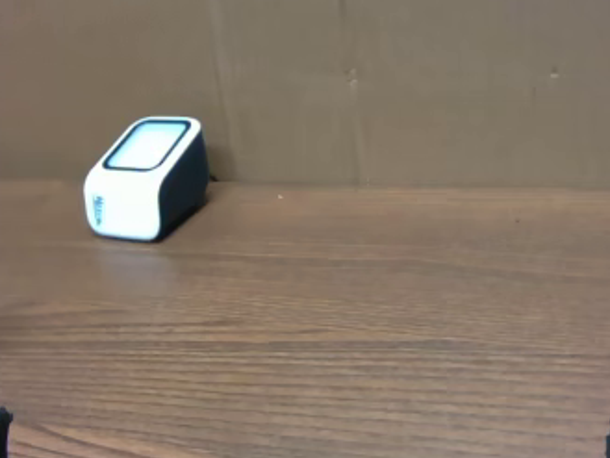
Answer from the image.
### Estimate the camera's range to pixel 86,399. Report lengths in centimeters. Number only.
39.2

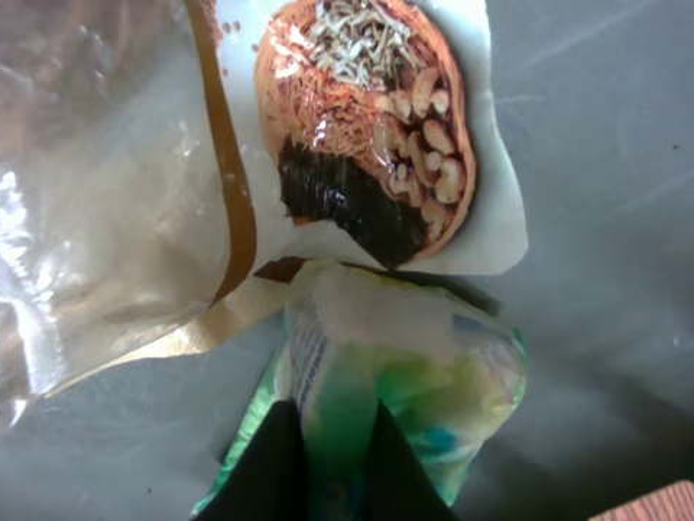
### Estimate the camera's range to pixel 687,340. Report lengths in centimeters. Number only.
11.1

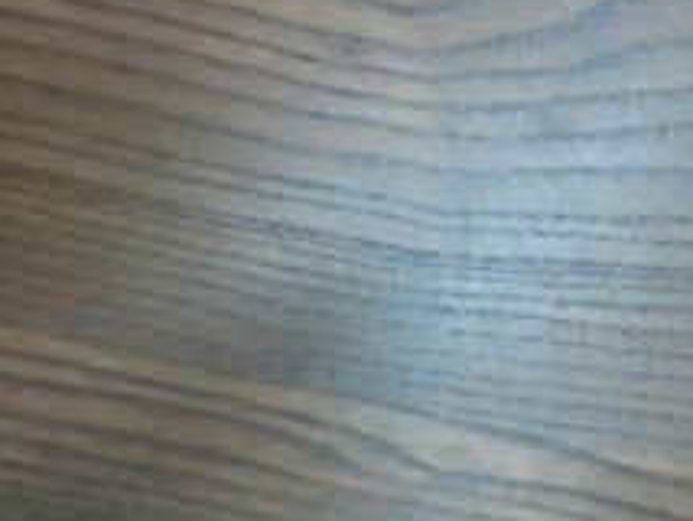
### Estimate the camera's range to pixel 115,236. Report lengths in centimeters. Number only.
26.1

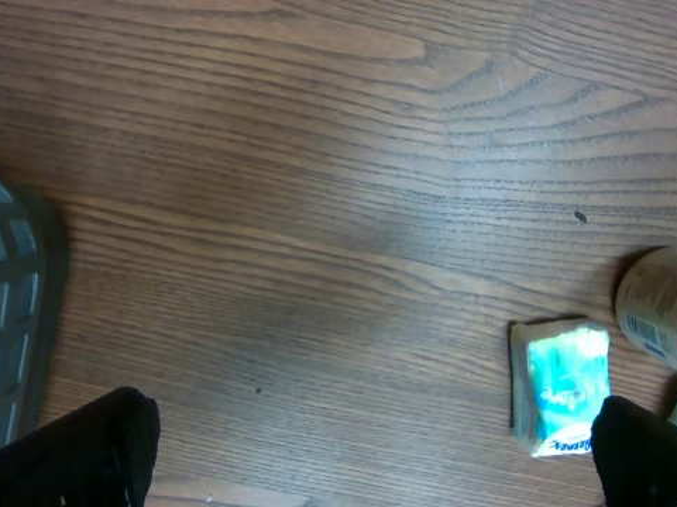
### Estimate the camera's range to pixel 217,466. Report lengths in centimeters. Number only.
29.1

